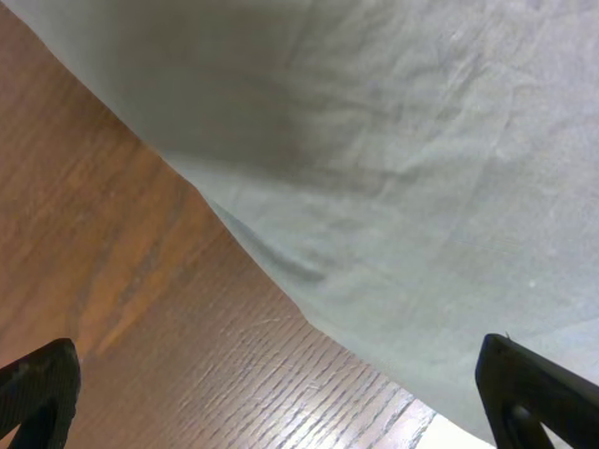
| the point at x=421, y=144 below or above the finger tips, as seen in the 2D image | above |
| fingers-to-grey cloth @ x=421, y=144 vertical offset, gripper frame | 2.7 cm up |
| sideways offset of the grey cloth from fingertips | 6.6 cm right |
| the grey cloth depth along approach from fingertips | 11.2 cm |
